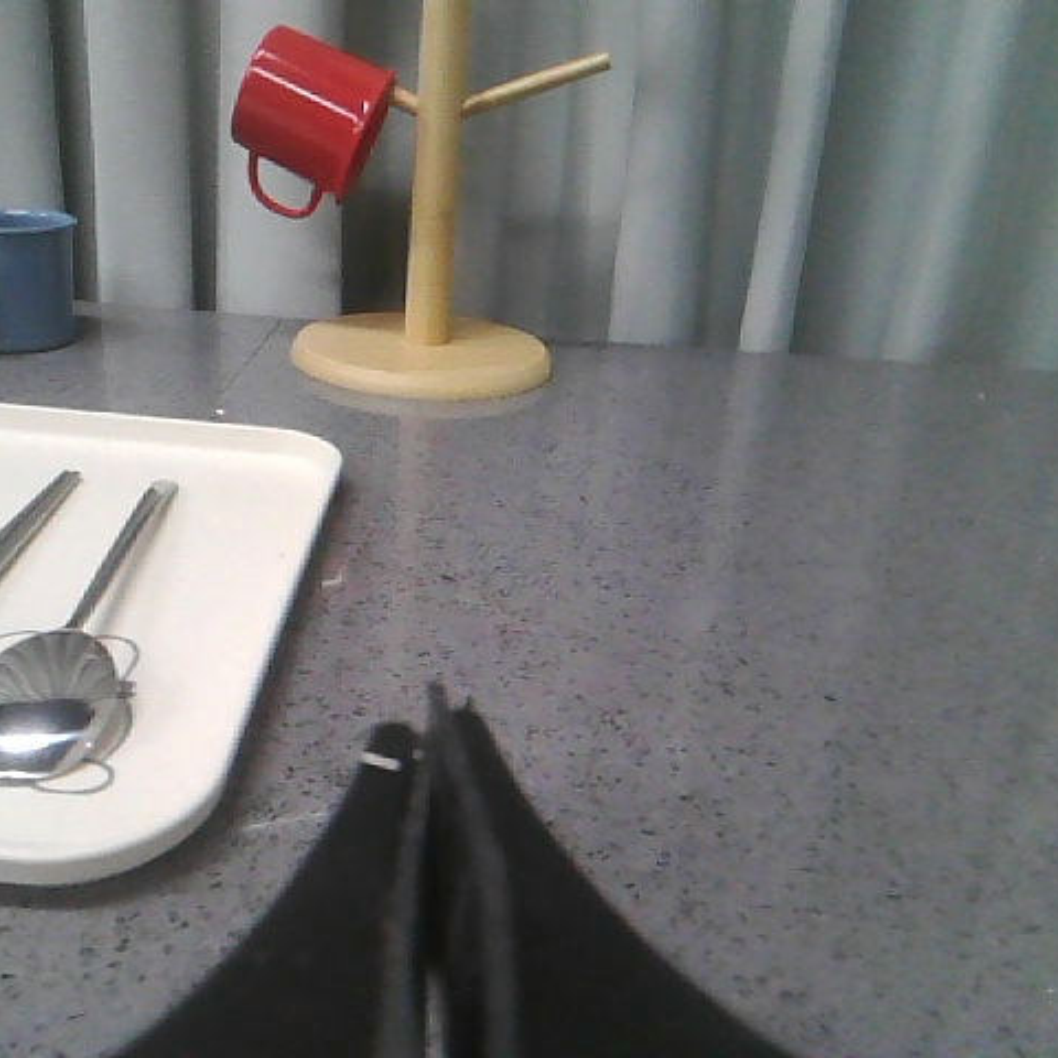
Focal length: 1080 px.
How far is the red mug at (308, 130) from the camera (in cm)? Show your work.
Real span: about 7.1 cm
Opposite edges: (237, 100), (367, 155)
Span in pixels = sqrt((367 - 237)^2 + (155 - 100)^2) = 141 px
Distance from the camera = focal length * real span / span in pixels = 1080 * 7.1 / 141 = 54.4 cm
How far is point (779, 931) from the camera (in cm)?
23.3
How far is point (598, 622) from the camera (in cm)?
35.1
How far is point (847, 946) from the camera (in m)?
0.230
